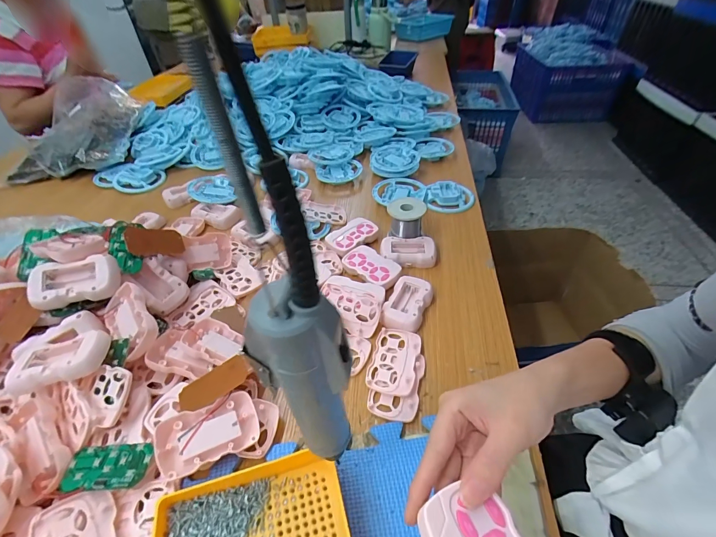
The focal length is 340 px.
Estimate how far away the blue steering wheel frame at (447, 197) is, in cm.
66.1
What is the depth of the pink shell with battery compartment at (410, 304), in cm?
46.2
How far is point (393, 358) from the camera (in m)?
0.401
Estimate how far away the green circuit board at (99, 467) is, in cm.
31.3
